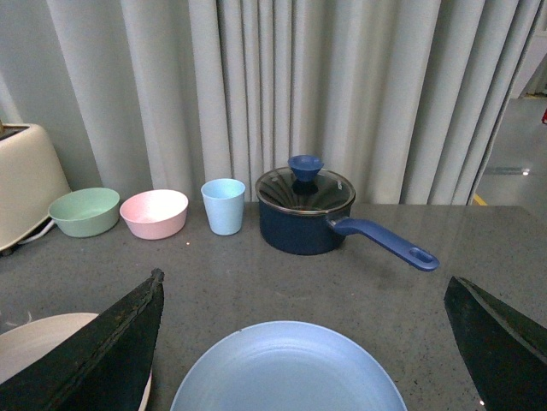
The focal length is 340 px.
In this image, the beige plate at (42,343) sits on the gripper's left.
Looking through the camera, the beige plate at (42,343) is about 38.7 centimetres away.
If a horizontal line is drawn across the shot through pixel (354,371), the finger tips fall above it.
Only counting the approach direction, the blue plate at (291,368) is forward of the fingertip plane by 16.2 centimetres.
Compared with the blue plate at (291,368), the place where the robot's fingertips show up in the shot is higher.
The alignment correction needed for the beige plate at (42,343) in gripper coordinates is 27.4 centimetres to the left and 25.7 centimetres down.
